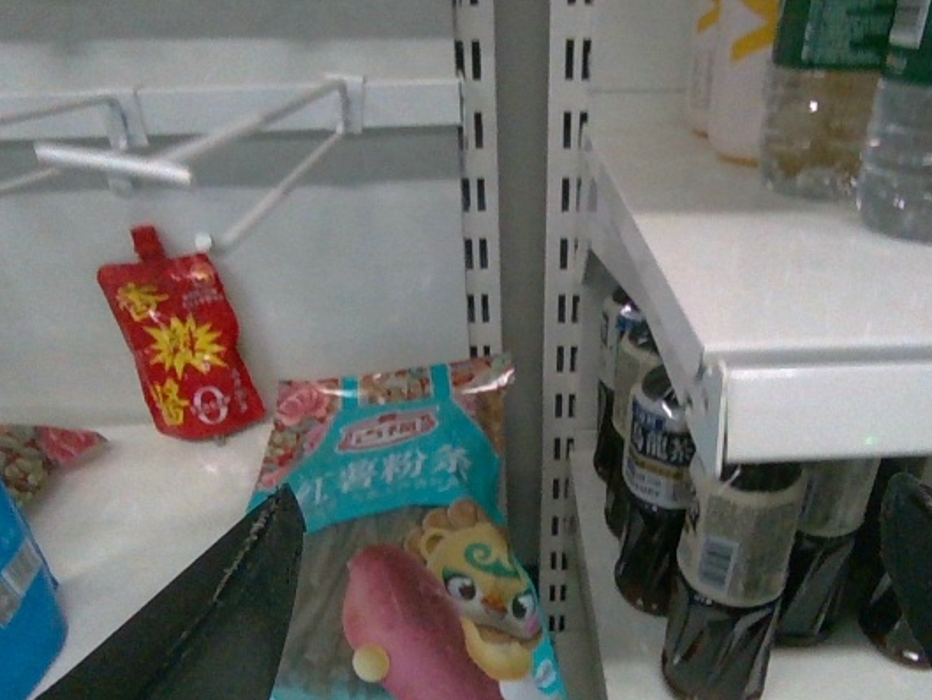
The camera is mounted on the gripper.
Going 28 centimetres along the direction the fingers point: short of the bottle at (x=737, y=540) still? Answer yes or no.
no
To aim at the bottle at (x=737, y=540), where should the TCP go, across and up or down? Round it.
right: 10 centimetres, down: 19 centimetres
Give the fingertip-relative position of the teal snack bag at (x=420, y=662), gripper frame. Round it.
left: 6 centimetres, down: 24 centimetres, forward: 16 centimetres
